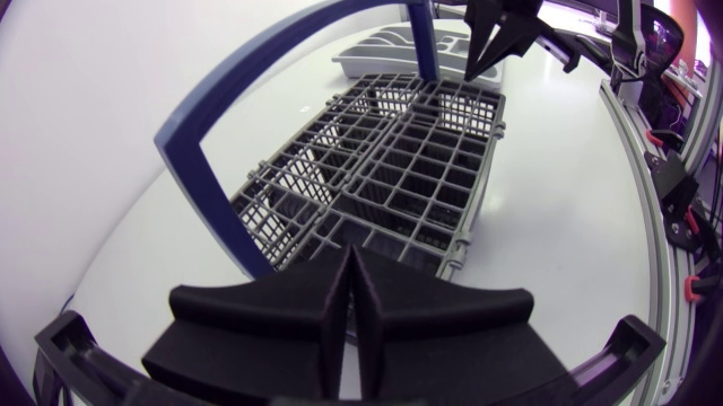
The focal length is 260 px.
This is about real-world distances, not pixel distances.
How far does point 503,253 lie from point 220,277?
12.30 inches

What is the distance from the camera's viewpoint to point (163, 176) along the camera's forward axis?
18.56 inches

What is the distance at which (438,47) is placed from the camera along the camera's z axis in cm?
50.5

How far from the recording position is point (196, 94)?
6.3cm

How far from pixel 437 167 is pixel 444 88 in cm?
9.8

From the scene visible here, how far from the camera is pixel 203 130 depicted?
0.211ft

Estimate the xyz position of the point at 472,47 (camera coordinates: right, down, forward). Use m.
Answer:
(0.097, -0.109, 0.167)

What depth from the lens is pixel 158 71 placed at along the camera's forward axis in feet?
1.38

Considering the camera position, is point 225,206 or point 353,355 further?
point 353,355

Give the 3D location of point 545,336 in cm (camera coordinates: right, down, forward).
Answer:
(16.9, 13.3, 14.4)

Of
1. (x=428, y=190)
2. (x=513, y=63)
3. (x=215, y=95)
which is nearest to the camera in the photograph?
(x=215, y=95)

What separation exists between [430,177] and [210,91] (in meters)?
0.12

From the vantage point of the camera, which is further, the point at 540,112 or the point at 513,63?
the point at 513,63

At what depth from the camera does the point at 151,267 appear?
295mm

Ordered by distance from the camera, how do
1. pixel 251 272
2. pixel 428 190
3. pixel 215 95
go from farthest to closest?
pixel 428 190 > pixel 251 272 > pixel 215 95

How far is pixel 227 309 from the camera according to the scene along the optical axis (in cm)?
3.5

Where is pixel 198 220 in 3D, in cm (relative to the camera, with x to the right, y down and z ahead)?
(-23.6, 5.6, 34.3)

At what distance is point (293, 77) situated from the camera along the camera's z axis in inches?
25.85

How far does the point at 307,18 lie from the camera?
0.268ft

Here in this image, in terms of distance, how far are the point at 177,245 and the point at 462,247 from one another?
1.248 ft

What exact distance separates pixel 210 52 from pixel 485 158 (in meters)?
0.66

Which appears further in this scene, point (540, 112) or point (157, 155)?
point (157, 155)

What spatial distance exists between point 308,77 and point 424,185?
572 millimetres
